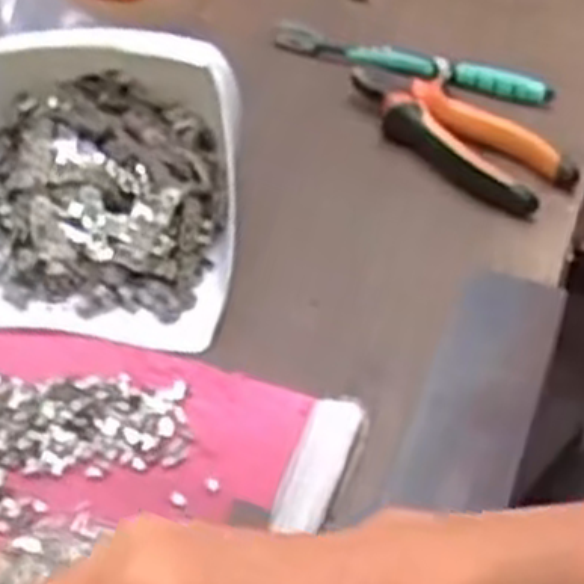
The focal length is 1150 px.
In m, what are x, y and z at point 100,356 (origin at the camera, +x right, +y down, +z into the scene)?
(-0.091, 0.031, 0.547)

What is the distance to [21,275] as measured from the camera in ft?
1.876

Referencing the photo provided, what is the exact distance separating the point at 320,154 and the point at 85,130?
161mm

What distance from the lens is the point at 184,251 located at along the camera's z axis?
1.918 ft

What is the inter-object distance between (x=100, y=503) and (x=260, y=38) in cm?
40.6

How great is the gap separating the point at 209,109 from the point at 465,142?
15.2 centimetres

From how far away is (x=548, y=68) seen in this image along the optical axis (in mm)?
812

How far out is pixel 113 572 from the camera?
1.116 feet

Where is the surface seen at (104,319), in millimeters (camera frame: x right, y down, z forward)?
(-92, 13, 564)

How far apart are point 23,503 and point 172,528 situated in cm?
14.4

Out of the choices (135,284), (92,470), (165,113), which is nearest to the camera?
(92,470)

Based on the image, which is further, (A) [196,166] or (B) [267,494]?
(A) [196,166]

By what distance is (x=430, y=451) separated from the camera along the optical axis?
0.515 metres

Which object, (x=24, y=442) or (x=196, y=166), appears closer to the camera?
(x=24, y=442)

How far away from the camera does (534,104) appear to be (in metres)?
0.732

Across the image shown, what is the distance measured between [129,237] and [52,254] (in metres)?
0.040

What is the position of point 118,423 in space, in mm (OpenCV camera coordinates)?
(-76, 57, 505)

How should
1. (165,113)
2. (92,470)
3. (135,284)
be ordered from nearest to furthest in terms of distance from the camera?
(92,470) → (135,284) → (165,113)

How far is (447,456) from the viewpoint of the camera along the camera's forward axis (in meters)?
0.512

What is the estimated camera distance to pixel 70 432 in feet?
1.641

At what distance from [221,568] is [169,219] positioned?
10.71 inches

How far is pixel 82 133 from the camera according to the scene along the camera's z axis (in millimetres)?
594
